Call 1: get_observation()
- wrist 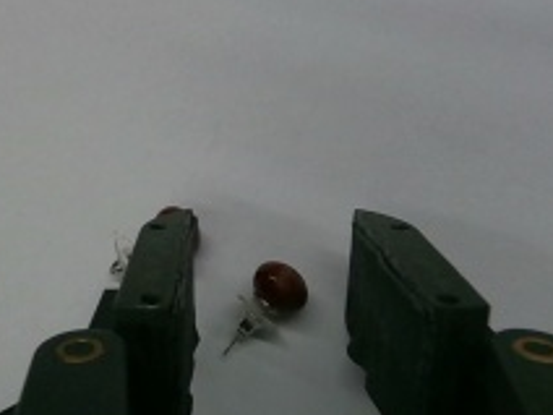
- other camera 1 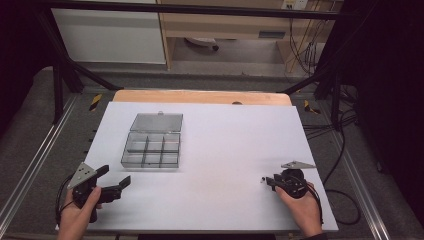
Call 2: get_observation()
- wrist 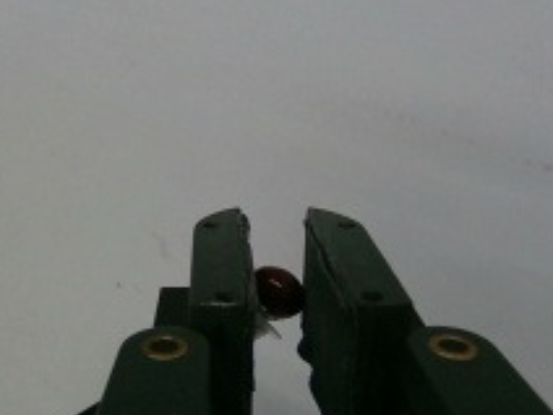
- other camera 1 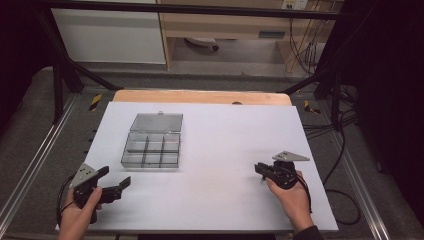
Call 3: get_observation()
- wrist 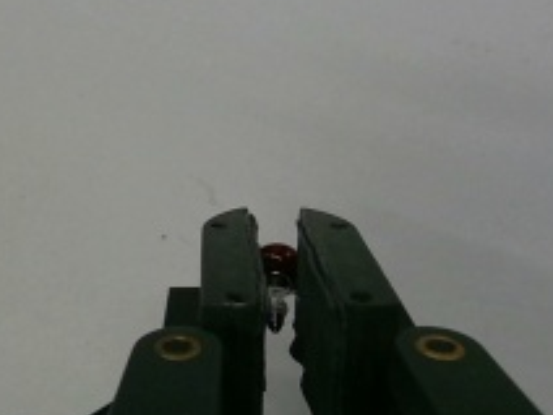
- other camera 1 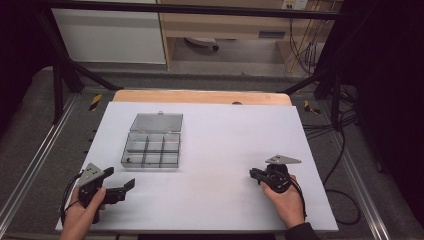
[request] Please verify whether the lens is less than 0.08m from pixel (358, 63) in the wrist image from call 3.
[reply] no
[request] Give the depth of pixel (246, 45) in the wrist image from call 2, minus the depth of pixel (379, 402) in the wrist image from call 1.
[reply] 0.140m
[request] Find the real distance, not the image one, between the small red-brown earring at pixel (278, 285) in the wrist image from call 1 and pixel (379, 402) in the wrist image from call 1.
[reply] about 0.035m
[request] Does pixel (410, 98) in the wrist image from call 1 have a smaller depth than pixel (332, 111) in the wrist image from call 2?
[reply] yes
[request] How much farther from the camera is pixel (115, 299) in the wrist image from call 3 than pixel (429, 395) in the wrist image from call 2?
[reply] 0.081m
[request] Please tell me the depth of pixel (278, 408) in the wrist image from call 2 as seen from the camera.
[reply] about 0.143m
